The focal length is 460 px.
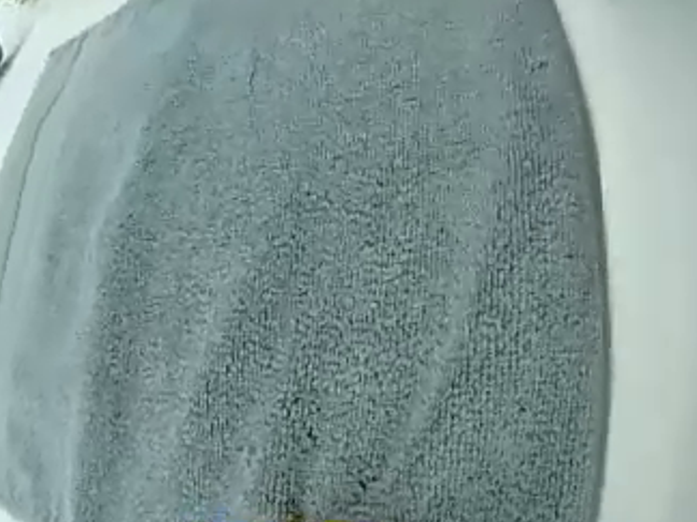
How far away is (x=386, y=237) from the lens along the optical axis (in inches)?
5.09

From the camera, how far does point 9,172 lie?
277 mm

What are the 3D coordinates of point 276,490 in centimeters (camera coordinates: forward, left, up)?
(11.5, 2.0, -6.4)

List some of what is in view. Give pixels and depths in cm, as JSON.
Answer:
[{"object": "white table", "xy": [695, 273], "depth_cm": 9.9}, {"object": "grey towel", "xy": [308, 209], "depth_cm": 14.2}]

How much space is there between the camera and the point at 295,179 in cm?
14.9

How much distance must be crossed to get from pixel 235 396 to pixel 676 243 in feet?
0.449

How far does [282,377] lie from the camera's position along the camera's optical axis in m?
0.126

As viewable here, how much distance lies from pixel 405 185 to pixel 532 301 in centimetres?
5.0

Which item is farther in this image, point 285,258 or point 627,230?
point 285,258

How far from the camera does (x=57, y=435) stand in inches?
6.38

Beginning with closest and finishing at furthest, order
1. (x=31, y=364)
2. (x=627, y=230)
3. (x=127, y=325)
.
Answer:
(x=627, y=230) → (x=127, y=325) → (x=31, y=364)

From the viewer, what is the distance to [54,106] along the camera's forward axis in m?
0.274

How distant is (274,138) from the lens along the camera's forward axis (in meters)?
0.161

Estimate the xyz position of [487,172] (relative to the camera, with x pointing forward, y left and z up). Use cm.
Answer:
(12.4, -3.9, 2.6)

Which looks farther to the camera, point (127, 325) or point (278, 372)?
point (127, 325)

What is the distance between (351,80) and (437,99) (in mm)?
36

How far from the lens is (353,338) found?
0.122 metres

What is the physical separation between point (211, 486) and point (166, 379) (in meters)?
0.040
